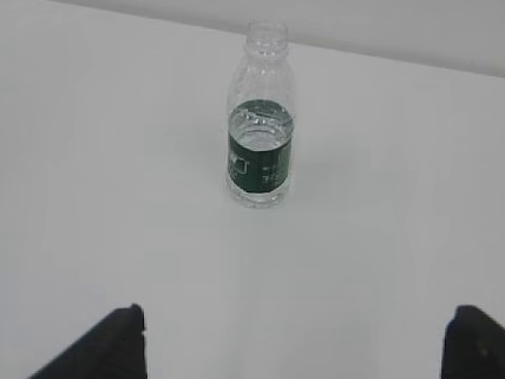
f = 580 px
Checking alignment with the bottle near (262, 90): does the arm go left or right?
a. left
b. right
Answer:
a.
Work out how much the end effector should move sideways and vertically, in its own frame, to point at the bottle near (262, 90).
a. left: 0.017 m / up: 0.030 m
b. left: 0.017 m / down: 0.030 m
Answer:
b.
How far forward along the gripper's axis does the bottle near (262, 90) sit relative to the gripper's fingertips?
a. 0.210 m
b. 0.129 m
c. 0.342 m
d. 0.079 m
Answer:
c.
